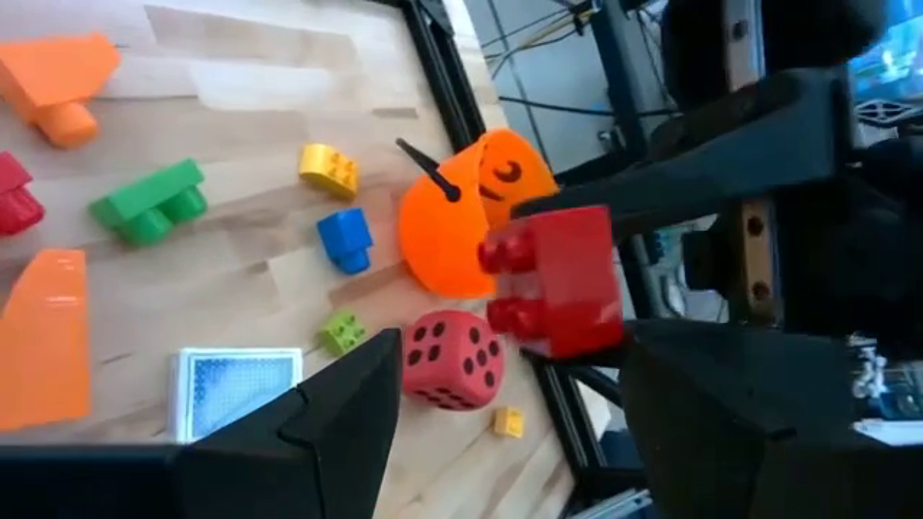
**Pushing the orange block at (55,69) leftward: does that bring it nearer the image centre?**
no

**A mislabeled point sits on the orange block at (55,69) although it was supposed to mark the green die at (341,336). Is the mistake an offset to the right or left?**
left

**If fog creeps into the image from the top edge, which of the green die at (341,336) or the orange block at (55,69) is swallowed first?**
the orange block

**Zoomed in at the bottom of this image and scrolling up, which of the red block at (555,307) or the orange block at (55,69) comes into view first?**
the red block

**To tow the red block at (555,307) over to the green die at (341,336), which way should the robot drag it, left or right?**
left

**Someone ordered these by distance from the lens, farthest first: the green die at (341,336), then the orange block at (55,69). Is that wrong or correct?**
correct

